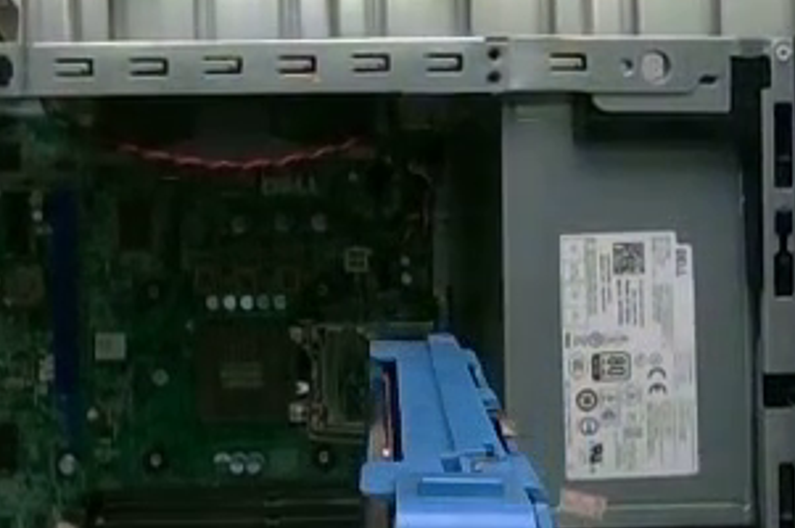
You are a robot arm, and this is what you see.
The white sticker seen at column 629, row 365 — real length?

7.7 centimetres

